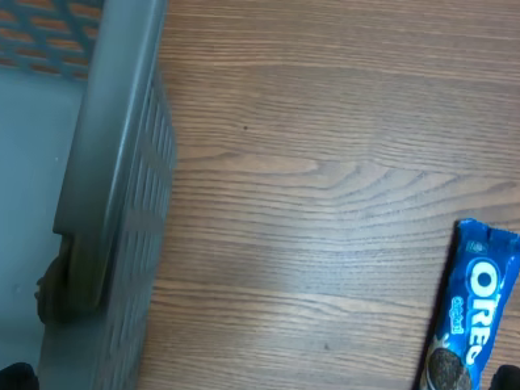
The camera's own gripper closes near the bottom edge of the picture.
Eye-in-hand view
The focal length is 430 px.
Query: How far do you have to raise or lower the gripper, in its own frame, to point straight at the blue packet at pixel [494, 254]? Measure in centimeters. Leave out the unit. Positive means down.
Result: 10.0
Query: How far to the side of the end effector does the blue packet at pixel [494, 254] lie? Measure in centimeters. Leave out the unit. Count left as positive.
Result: -20.2
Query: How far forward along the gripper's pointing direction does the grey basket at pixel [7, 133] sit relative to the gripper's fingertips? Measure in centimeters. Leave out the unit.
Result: 31.9
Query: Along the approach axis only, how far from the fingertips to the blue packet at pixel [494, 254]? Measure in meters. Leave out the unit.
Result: 0.250
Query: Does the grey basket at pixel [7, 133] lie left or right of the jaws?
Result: left
